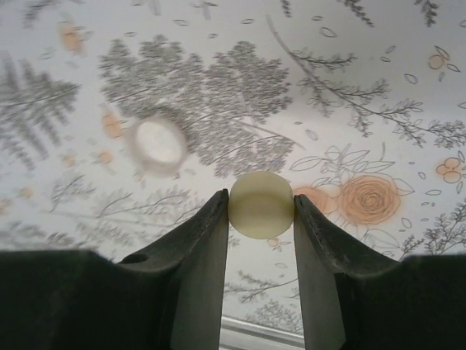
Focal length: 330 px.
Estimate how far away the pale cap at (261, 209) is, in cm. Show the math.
Physical size ≈ 2.9 cm
Edges: (261, 171), (261, 238)
Size in the image = 238 - 171 = 67 px
Distance = focal length * physical size / size in the image = 330 * 2.9 / 67 = 14.3 cm
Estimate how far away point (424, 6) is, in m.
0.159
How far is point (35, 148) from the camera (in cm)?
24.0
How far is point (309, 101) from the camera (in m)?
0.190
